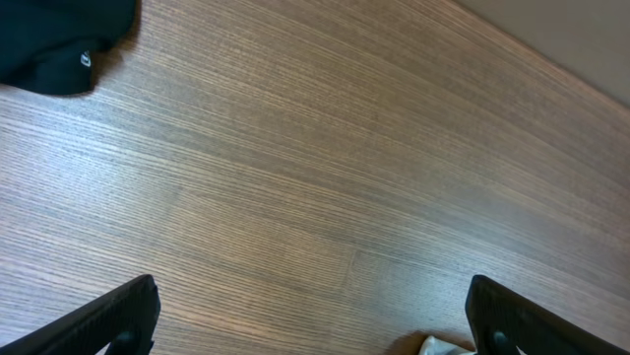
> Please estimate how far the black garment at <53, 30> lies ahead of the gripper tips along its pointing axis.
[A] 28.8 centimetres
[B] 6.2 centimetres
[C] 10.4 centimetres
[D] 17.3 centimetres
D
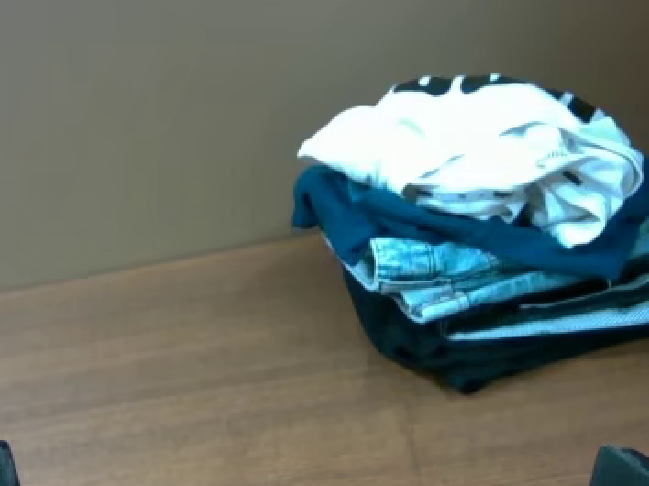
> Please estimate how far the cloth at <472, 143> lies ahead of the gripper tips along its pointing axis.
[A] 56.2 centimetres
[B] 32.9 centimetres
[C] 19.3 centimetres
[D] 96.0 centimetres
B
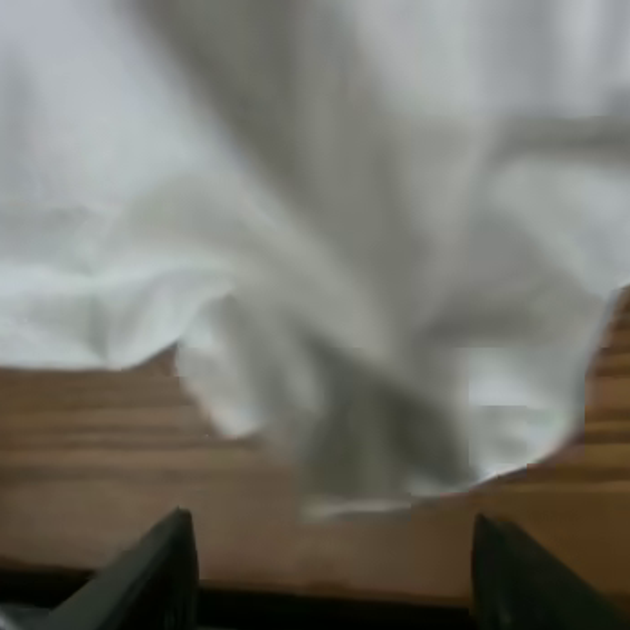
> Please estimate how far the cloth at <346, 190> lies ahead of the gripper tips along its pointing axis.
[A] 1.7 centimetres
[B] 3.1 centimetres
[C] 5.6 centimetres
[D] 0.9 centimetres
C
